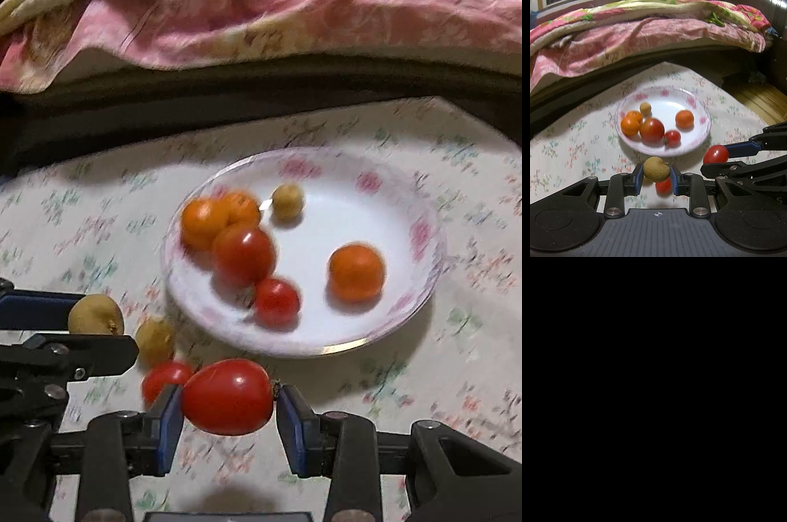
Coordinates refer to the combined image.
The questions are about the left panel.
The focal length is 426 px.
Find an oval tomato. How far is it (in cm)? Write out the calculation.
Location: (227, 396)
Edges: (227, 360), (227, 435)
Size in pixels = 435 - 360 = 75 px
Actual size ≈ 2.6 cm
Depth = focal length * actual size / size in pixels = 426 * 2.6 / 75 = 14.8 cm
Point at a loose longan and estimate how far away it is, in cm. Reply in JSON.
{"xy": [154, 339], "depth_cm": 25.4}
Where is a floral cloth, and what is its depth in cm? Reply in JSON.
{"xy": [509, 356], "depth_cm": 22.0}
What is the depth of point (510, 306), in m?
0.240
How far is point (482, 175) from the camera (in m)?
0.318
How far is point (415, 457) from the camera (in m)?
0.080
